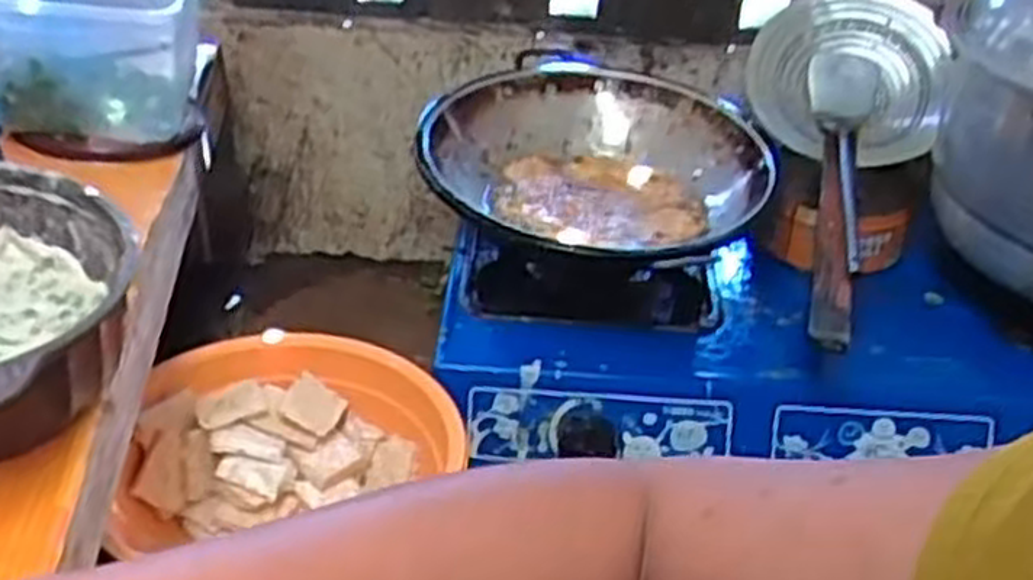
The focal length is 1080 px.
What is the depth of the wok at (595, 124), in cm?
96.8
